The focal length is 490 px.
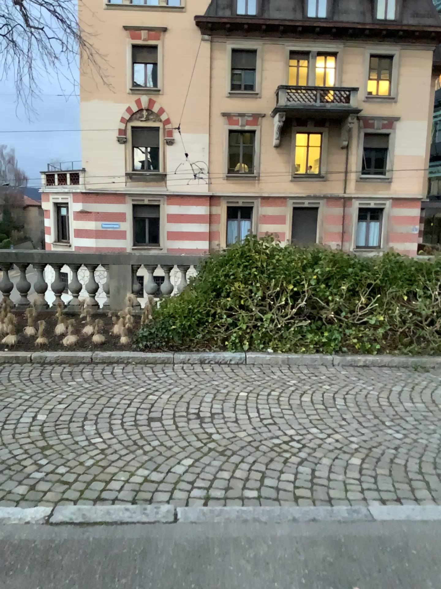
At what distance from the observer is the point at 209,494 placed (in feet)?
9.59

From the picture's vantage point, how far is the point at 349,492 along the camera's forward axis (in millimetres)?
3029

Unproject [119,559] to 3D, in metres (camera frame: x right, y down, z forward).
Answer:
(-0.46, 1.24, 2.22)

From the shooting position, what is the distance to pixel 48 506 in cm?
271

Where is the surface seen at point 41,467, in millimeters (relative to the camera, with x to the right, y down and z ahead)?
(-1183, 1187, 3225)

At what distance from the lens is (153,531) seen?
2.45 m

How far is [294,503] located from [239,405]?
164 cm

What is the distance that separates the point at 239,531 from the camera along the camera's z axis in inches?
97.6

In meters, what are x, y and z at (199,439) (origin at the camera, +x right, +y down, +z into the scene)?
(-0.15, 1.16, 3.73)

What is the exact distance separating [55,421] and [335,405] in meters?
2.45

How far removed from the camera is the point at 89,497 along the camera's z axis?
9.45ft

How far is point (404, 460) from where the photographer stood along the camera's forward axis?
348cm

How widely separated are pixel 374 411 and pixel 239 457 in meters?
1.51

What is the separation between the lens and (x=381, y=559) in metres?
2.31

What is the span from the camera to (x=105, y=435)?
3.75m
